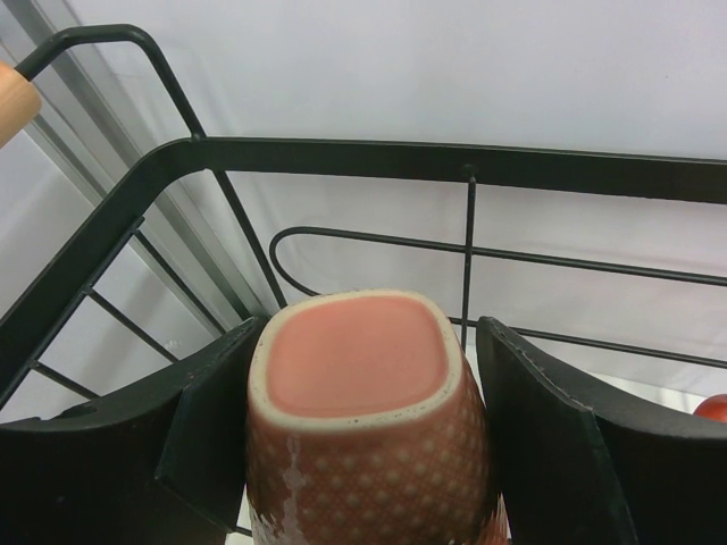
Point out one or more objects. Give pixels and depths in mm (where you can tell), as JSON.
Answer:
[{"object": "dish rack", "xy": [454, 160]}, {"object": "salmon-pink mug", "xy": [362, 453], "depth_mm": 84}]

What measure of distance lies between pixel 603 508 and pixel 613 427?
0.013 m

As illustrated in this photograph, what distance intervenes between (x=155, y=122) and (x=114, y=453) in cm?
15.2

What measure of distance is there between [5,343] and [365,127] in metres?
0.124

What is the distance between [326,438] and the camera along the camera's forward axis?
0.084 m

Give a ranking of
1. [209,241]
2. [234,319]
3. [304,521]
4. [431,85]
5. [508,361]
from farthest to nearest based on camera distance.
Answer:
[234,319]
[209,241]
[431,85]
[508,361]
[304,521]

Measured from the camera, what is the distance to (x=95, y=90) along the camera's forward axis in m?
0.159

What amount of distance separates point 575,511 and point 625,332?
149 millimetres

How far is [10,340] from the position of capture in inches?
4.79

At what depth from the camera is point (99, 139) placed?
0.167m

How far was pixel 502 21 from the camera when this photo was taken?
4.69 inches

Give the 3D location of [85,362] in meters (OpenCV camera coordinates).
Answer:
(-0.139, 0.044, 0.215)

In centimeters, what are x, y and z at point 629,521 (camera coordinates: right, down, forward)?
(3.7, 3.5, 6.2)

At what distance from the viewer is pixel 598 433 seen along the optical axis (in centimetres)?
6.6

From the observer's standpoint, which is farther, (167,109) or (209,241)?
(209,241)

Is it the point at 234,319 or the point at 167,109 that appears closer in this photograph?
the point at 167,109

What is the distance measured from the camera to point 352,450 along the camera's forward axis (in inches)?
3.29

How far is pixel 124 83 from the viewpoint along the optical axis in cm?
16.5
